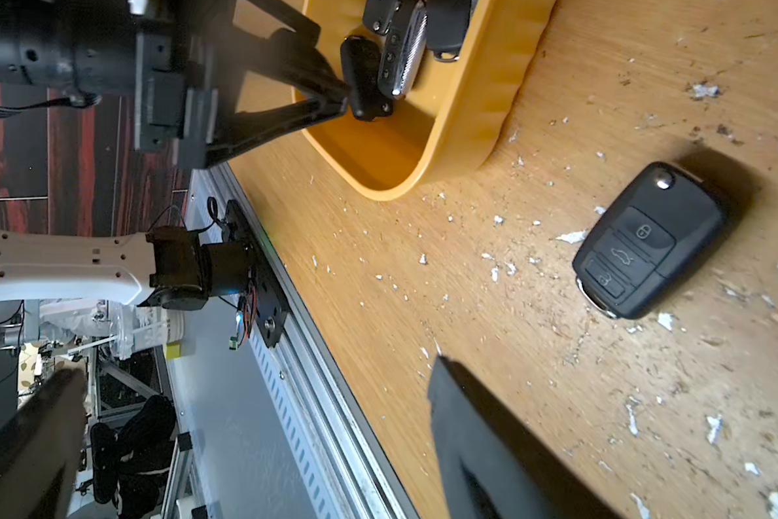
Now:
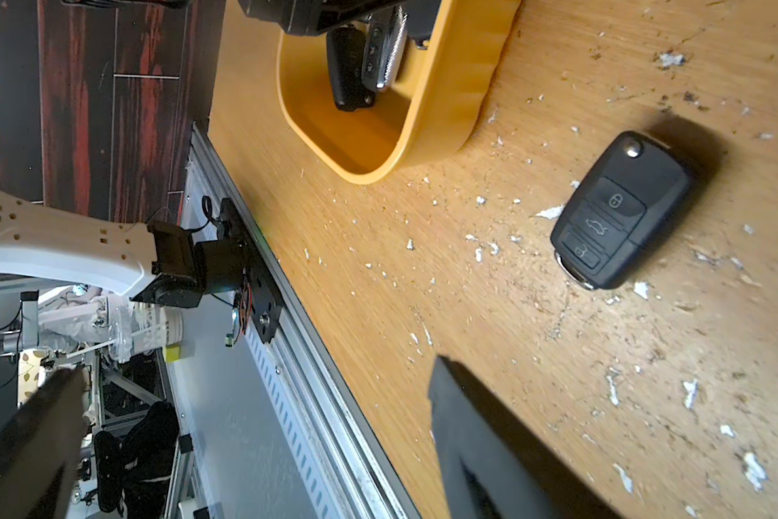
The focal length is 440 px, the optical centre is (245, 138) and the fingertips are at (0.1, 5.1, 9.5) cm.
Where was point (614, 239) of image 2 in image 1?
[640, 270]
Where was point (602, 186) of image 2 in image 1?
[629, 216]
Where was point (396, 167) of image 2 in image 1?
[415, 186]
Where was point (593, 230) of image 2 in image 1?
[619, 259]
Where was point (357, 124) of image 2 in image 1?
[375, 138]
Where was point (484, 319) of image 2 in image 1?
[498, 338]
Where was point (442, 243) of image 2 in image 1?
[457, 260]
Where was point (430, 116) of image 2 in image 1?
[453, 137]
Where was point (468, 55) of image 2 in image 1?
[492, 76]
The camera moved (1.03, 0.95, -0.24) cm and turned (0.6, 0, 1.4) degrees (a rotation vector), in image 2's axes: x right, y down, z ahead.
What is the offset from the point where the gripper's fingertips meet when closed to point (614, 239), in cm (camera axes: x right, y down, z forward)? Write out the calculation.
In image 1: (640, 270)
Lens distortion: small
Corrected for the turn = (640, 270) rotated by (-0.6, 0, -1.4) degrees = (644, 265)
Disparity in x = 644 − 614 = 30 px
Pixels from centre = 644 − 245 = 399 px
Depth = (focal length × move right − pixels from centre × move ahead) / disparity = (440 × 1.03 − 399 × (-0.24)) / 30 = (453.2 − (-95.76)) / 30 = 548.96 / 30 = 18.3 cm
Right of the camera ≈ 15.4 cm
Down from the camera ≈ 3.9 cm
From the fingertips = (right, down, depth) − fingertips = (15.4, 3.9, 18.3) − (0.1, 5.1, 9.5) = (15.3, -1.2, 8.8) cm
Is that point where the fingertips would close? no
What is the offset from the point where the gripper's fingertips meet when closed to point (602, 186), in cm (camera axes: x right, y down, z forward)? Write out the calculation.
In image 1: (629, 216)
Lens distortion: small
Corrected for the turn = (629, 216) rotated by (-0.6, 0, -1.4) degrees = (632, 211)
Disparity in x = 632 − 602 = 30 px
Pixels from centre = 632 − 245 = 387 px
Depth = (focal length × move right − pixels from centre × move ahead) / disparity = (440 × 1.03 − 387 × (-0.24)) / 30 = (453.2 − (-92.88)) / 30 = 546.08 / 30 = 18.2 cm
Right of the camera = (x − centre x) × depth / focal length = (602 − 245) × 18.2 / 440 = 14.8 cm
Down from the camera = (y − centre y) × depth / focal length = (186 − 138) × 18.2 / 440 = 2.0 cm
From the fingertips = (right, down, depth) − fingertips = (14.8, 2.0, 18.2) − (0.1, 5.1, 9.5) = (14.7, -3.1, 8.7) cm
Is that point where the fingertips would close? no
